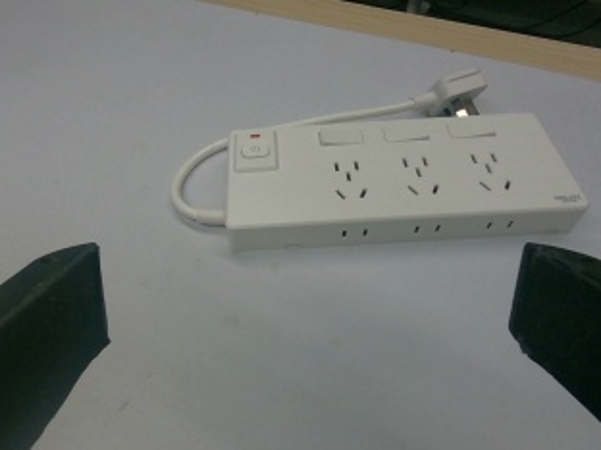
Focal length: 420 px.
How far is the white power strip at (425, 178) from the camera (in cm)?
25.9
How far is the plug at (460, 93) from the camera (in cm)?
30.6
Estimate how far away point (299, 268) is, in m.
0.253
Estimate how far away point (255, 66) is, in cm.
38.1
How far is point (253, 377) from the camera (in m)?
0.216
